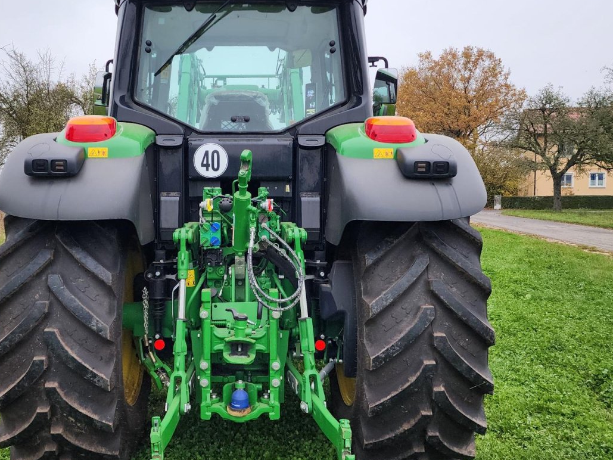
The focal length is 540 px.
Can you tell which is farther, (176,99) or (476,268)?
(176,99)

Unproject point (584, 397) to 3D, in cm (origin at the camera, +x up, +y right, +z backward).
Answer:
(-107, 176, -368)

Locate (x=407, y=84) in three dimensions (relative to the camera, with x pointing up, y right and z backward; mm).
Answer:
(8981, 6133, -33937)

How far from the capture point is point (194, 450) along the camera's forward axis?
258 cm

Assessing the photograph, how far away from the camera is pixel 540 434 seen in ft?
10.1

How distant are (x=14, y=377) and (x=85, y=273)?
18.8 inches

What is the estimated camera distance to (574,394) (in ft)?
12.3

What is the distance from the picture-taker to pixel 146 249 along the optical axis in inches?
108

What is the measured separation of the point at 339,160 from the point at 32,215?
4.26 feet

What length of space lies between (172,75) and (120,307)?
134cm

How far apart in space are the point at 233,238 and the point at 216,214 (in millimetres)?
155

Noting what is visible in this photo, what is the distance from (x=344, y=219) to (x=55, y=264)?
1.22m

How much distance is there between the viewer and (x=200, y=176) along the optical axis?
2602 millimetres

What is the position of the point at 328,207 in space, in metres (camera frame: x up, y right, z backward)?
(0.11, 0.10, -2.62)

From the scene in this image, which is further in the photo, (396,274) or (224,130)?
(224,130)

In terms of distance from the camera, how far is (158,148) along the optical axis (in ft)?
8.48

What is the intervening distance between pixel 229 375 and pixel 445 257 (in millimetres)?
1041

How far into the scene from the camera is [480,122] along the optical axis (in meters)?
33.4

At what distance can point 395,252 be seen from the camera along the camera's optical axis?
232cm

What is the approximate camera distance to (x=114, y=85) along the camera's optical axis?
272cm

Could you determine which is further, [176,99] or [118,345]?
[176,99]
